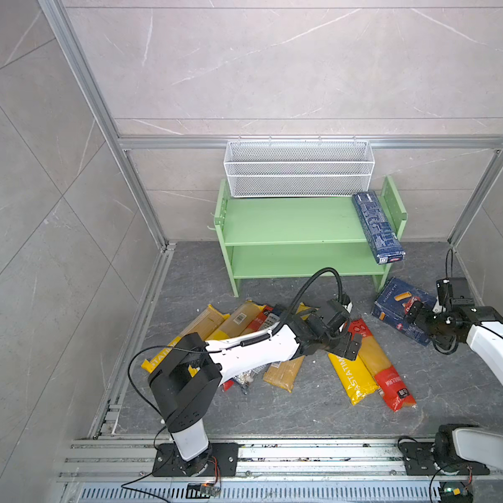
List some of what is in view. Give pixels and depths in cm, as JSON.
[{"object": "white wire mesh basket", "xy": [295, 172], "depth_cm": 101.9}]
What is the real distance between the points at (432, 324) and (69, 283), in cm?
90.0
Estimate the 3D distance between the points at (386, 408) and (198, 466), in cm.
48.9
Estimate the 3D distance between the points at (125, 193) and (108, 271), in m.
0.29
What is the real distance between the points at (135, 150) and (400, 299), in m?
0.97
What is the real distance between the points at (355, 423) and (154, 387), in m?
0.55
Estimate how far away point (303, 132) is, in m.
0.92
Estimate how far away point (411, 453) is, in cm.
75.4
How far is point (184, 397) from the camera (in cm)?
44.7
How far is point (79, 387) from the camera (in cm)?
79.1
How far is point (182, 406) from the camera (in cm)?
44.4
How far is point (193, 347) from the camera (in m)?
0.47
